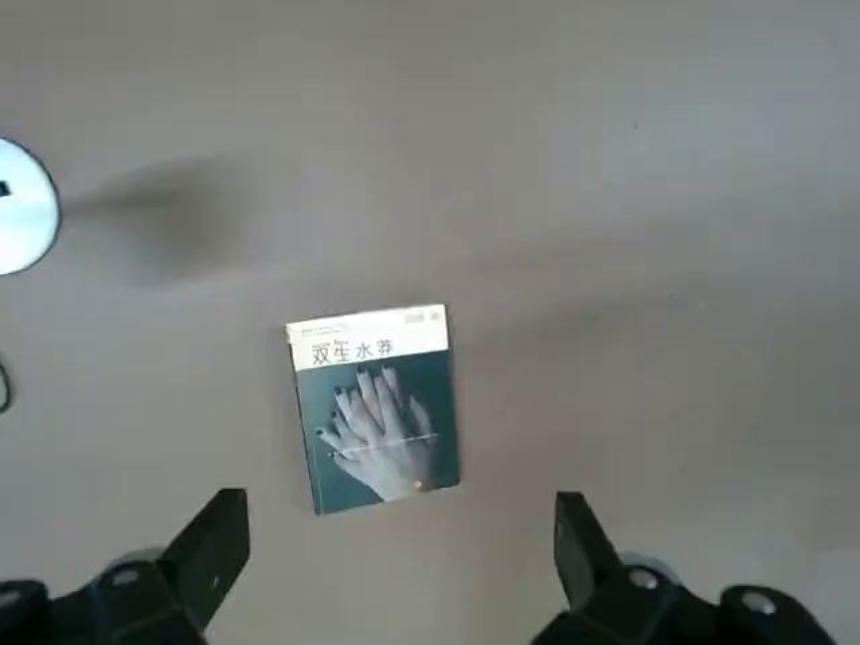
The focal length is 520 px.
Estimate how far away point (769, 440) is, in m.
0.627
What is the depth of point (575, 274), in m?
0.575
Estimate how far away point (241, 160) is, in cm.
52.7
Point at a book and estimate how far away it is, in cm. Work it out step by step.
Pixel: (374, 386)
Opposite edges: (365, 312), (393, 498)
Span in pixels = sqrt((393 - 365)**2 + (498 - 312)**2) = 188 px
True span ~ 20.9 cm
Distance from the camera = focal length * true span / span in pixels = 520 * 20.9 / 188 = 57.8 cm
